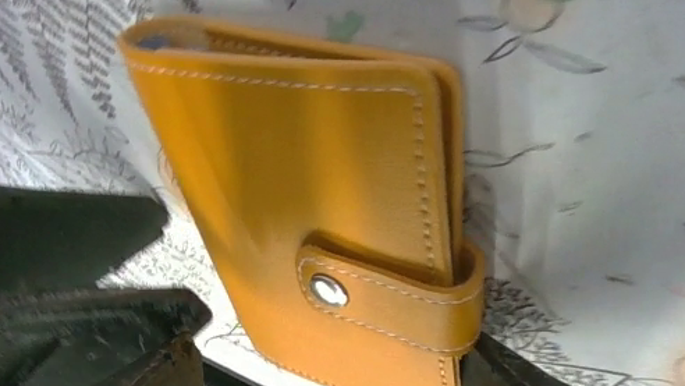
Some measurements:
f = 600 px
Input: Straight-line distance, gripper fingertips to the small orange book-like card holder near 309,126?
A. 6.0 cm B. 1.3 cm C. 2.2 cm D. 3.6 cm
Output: A.
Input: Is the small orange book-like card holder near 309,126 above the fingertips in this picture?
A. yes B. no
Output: A.
